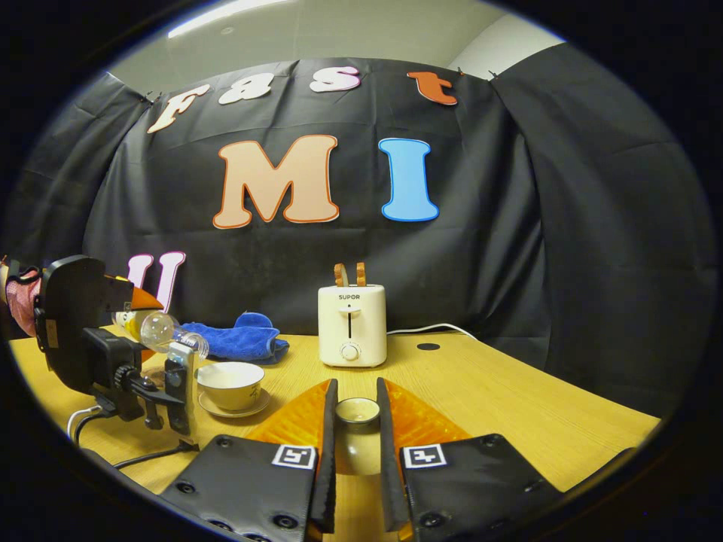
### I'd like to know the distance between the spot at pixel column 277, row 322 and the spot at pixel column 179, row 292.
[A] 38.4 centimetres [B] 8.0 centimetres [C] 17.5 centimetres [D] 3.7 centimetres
A

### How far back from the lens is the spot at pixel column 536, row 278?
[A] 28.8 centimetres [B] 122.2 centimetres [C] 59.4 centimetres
C

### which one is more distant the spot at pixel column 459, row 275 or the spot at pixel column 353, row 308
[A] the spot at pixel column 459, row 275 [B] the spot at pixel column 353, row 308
A

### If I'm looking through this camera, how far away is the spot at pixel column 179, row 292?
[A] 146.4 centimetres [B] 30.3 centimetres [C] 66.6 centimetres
C

